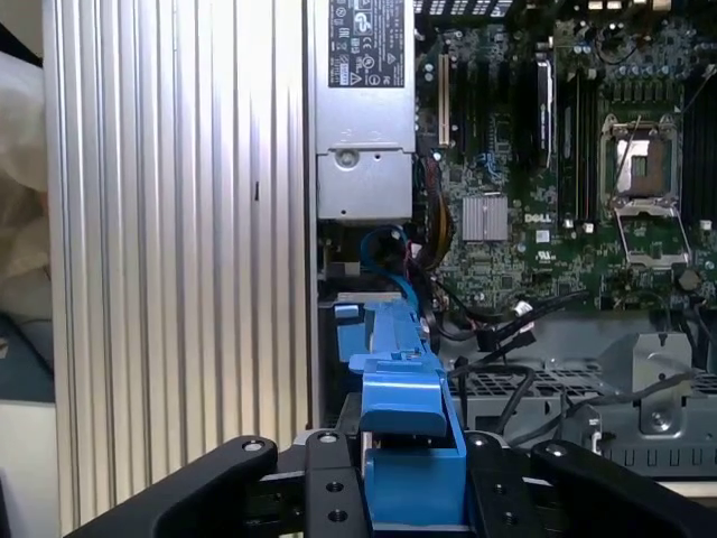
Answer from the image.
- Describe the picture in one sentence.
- A gripper holds a blue plastic part over an open Dell computer, with a ridged silvery panel on the left.
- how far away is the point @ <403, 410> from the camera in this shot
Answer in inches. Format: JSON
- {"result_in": 4.1}
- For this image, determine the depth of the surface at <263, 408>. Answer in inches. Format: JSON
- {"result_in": 18.3}
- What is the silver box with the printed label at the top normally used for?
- Supplying power to the computer
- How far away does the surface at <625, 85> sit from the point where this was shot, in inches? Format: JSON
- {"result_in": 16.8}
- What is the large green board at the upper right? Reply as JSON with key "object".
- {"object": "motherboard"}
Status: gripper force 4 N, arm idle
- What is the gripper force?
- The gripper force is 4 N.
